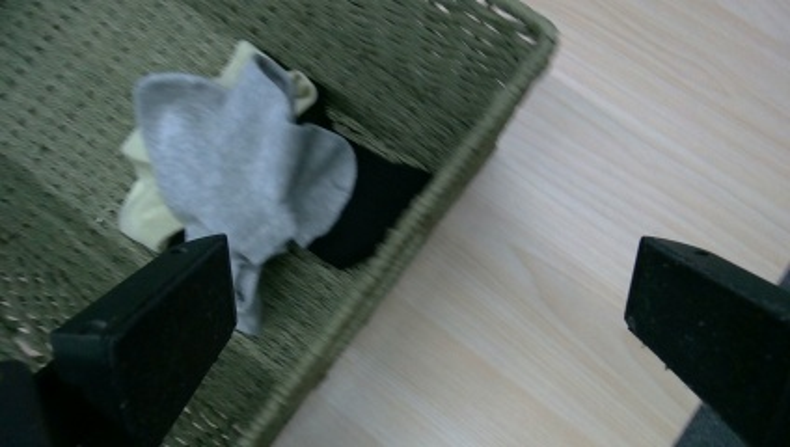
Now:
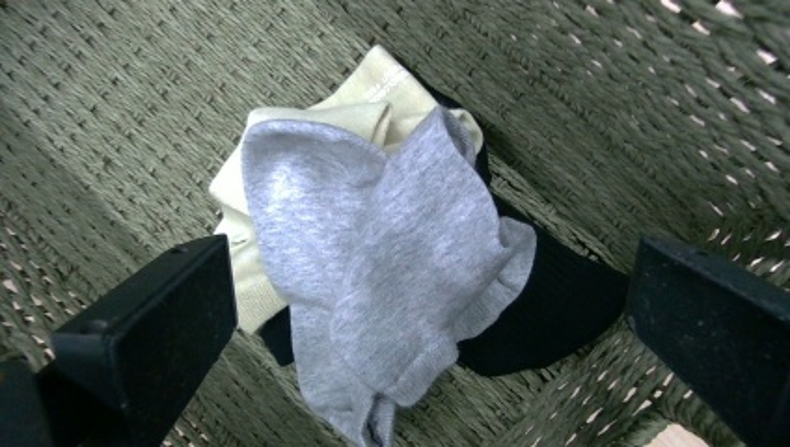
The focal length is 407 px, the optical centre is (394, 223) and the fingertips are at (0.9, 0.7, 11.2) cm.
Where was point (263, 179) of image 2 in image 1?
[154, 125]
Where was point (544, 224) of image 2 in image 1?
[378, 154]
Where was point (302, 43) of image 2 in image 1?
[195, 48]
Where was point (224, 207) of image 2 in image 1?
[135, 165]
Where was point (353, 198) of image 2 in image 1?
[219, 132]
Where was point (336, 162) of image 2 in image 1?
[204, 107]
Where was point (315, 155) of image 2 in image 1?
[190, 105]
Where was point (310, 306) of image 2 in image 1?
[198, 222]
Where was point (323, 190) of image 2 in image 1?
[197, 128]
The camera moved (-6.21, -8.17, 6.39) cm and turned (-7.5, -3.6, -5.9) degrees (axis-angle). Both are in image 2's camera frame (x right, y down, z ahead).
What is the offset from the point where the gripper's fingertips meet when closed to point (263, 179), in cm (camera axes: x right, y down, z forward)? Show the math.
In image 1: (154, 125)
Lens distortion: small
With the camera's turn undone = (154, 125) rotated by (7.5, 3.6, 5.9) degrees = (192, 47)
Shift in y = 47 - 179 = -132 px
Pixels from centre = 47 - 223 = -176 px
Depth = (focal length · move down - pixels from centre · move ahead) / shift = (407 · (-8.17) - (-176) · 6.39) / (-132) = (-3325.19 - (-1124.64)) / (-132) = -2200.55 / (-132) = 16.7 cm
Right of the camera = (x - centre x) · depth / focal length = (263 - 394) · 16.7 / 407 = -5.4 cm
Down from the camera = (y - centre y) · depth / focal length = (179 - 223) · 16.7 / 407 = -1.8 cm
Offset = (right, down, depth) - fingertips = (-5.4, -1.8, 16.7) - (0.9, 0.7, 11.2) = (-6.3, -2.5, 5.5) cm
Is that point where the fingertips would close? no
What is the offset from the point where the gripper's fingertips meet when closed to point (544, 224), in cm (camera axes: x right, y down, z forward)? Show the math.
In image 1: (378, 154)
Lens distortion: small
With the camera's turn undone = (378, 154) rotated by (7.5, 3.6, 5.9) degrees = (414, 98)
Shift in x = 414 - 544 = -130 px
Pixels from centre = 414 - 394 = 20 px
Depth = (focal length · move right - pixels from centre · move ahead) / shift = (407 · (-6.21) - 20 · 6.39) / (-130) = (-2527.47 - 127.8) / (-130) = -2655.27 / (-130) = 20.4 cm
Right of the camera = (x - centre x) · depth / focal length = (544 - 394) · 20.4 / 407 = 7.5 cm
Down from the camera = (y - centre y) · depth / focal length = (224 - 223) · 20.4 / 407 = 0.1 cm
Offset = (right, down, depth) - fingertips = (7.5, 0.1, 20.4) - (0.9, 0.7, 11.2) = (6.6, -0.6, 9.2) cm
Is that point where the fingertips would close? no
